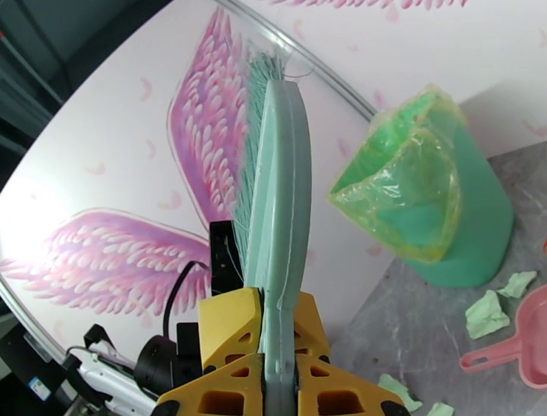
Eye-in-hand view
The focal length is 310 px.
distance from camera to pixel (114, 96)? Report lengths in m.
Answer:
about 0.686 m
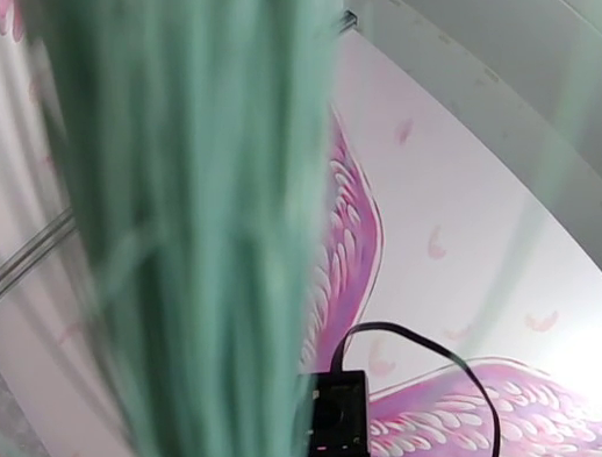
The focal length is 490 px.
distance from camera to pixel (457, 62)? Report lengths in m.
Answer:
about 1.967 m
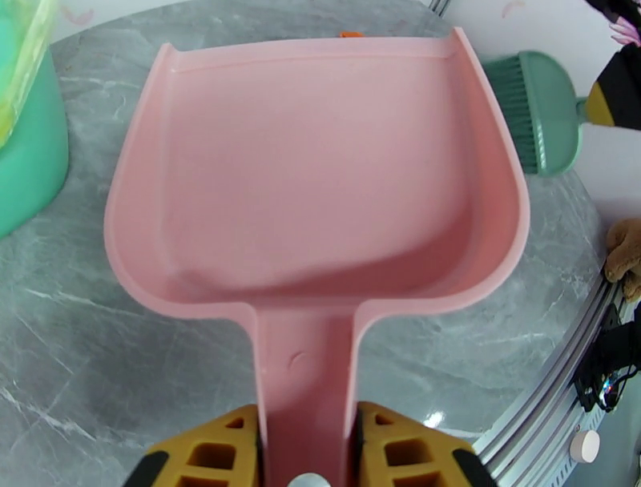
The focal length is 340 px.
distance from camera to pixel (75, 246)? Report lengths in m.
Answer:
about 0.227 m
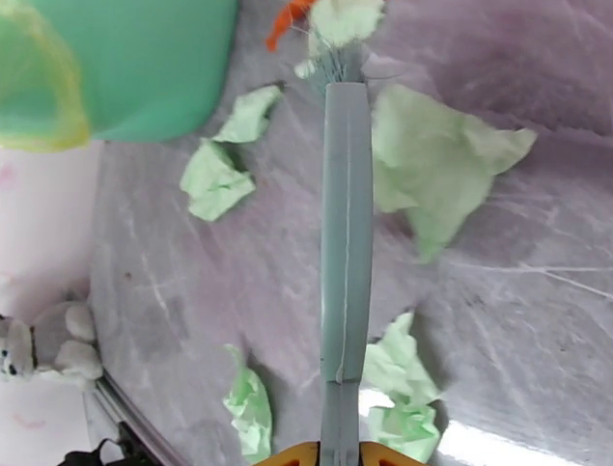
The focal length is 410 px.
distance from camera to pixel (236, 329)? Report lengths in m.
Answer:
about 0.333 m
